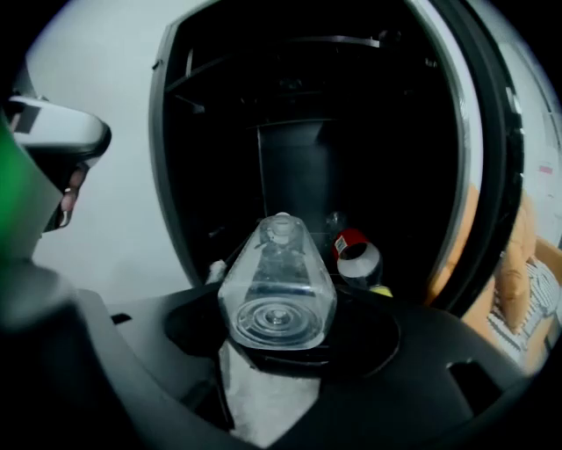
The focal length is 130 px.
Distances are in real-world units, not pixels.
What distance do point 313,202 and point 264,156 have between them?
8.37 inches

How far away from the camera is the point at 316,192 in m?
0.398

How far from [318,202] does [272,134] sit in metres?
0.256

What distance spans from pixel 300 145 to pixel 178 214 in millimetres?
354

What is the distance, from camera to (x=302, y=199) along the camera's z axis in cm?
41.6

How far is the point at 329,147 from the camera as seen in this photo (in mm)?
344

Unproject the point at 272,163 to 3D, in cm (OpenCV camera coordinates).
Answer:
(-2.5, -17.8, 39.9)

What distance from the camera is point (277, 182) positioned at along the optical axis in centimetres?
41.7

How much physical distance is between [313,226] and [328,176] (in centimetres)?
16.8

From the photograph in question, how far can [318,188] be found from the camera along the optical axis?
1.291 ft

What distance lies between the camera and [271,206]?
1.464ft

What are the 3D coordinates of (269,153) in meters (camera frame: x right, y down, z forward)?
(-0.035, -0.210, 0.389)

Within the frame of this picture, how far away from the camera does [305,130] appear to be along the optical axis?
0.339 metres

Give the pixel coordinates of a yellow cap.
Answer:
(379, 290)

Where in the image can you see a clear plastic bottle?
(277, 285)

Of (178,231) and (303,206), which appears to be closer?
(178,231)

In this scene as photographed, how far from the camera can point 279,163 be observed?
394mm

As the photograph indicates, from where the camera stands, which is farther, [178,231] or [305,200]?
[305,200]

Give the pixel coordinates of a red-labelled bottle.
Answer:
[356, 255]
